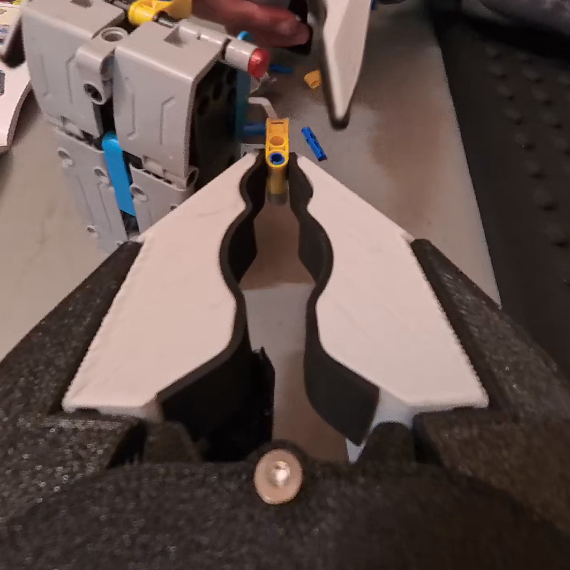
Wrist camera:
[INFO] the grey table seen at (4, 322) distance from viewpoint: 0.18 m
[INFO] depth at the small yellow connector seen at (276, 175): 0.13 m
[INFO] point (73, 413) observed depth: 0.07 m
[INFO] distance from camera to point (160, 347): 0.07 m
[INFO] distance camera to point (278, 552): 0.05 m
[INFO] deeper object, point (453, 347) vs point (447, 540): point (453, 347)
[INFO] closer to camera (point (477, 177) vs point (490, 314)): point (490, 314)
